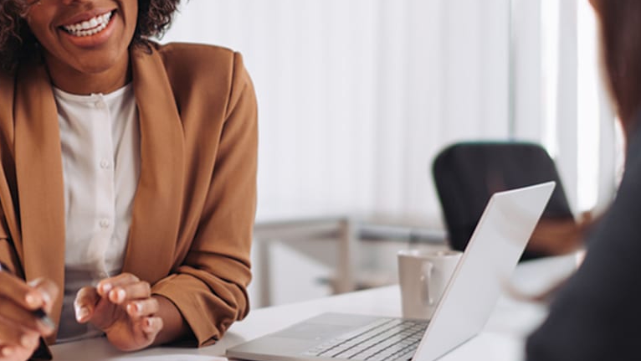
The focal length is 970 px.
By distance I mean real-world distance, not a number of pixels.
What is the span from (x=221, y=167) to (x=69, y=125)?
0.76 feet

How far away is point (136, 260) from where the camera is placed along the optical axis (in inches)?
52.6

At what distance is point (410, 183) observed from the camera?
3.39 metres

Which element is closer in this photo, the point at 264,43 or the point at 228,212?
the point at 228,212

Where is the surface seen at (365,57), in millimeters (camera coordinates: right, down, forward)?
(159, -440, 3464)

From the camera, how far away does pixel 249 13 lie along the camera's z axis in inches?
149

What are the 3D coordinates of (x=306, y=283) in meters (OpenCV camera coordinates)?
(-0.06, 0.39, 3.74)

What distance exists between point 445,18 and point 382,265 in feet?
2.97

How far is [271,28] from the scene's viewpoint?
12.2 ft

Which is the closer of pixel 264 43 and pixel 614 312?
pixel 614 312

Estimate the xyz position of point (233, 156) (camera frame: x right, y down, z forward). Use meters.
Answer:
(-0.13, -0.04, 1.40)

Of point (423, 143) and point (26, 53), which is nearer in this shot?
point (26, 53)

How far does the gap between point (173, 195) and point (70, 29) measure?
0.89 feet

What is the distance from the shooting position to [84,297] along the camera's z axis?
1.07 metres

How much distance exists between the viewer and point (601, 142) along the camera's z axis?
9.82 feet

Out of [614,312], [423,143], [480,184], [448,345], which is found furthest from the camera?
[423,143]

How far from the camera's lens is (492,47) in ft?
10.5

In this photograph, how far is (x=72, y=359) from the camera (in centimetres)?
112

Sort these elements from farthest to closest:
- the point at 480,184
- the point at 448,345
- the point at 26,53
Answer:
the point at 480,184 > the point at 26,53 > the point at 448,345

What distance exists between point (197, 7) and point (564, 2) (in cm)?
158

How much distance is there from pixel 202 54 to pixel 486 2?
1890 mm

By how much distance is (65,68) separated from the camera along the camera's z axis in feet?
4.62

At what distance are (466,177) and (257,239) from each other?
1.16 metres
